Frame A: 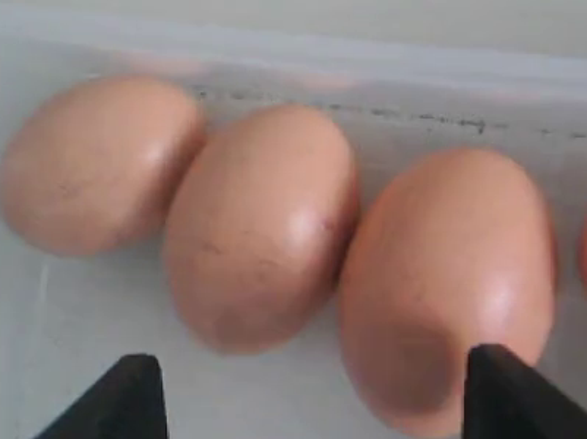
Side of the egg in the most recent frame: right.
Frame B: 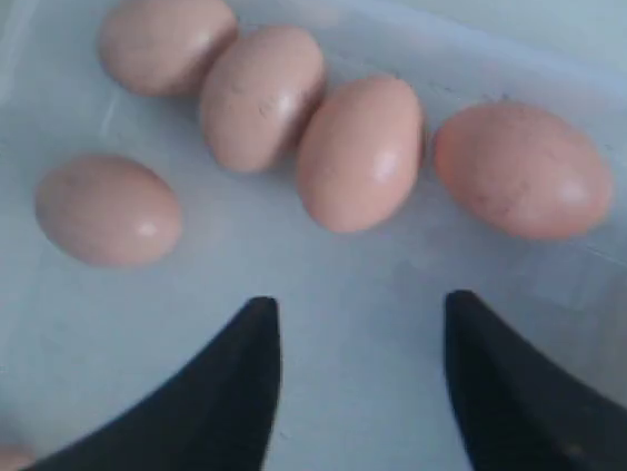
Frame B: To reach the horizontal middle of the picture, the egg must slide right.
